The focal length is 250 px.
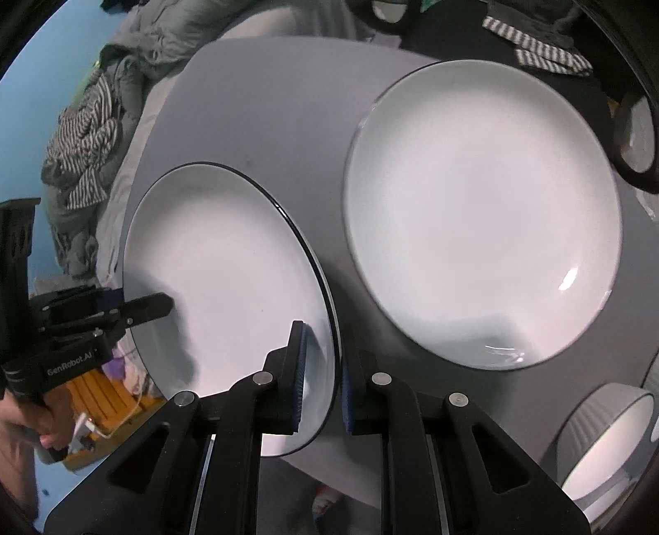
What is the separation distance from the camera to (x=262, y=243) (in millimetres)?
118

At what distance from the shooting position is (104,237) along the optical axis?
2.457ft

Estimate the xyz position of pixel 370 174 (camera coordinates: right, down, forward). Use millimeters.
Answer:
(22, -49, 126)

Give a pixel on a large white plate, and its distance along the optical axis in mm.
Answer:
(482,214), 126 mm

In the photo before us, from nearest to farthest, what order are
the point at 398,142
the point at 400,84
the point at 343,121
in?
the point at 400,84
the point at 398,142
the point at 343,121

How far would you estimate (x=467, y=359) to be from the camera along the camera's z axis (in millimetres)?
113

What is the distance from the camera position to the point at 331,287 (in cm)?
17.4

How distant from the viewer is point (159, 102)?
0.580m

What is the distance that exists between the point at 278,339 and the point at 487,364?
0.370 feet

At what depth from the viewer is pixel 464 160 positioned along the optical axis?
0.406 feet

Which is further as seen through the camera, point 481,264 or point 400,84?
point 481,264

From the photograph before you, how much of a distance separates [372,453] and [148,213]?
9.82 inches

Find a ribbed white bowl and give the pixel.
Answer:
(606, 445)

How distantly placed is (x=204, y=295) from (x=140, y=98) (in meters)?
1.011

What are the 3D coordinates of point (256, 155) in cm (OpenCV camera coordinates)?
(-5.8, -9.0, 18.6)

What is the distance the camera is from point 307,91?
16.7 centimetres

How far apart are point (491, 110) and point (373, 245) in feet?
0.366

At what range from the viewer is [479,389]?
0.468 feet

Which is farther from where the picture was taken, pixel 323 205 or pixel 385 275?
pixel 323 205
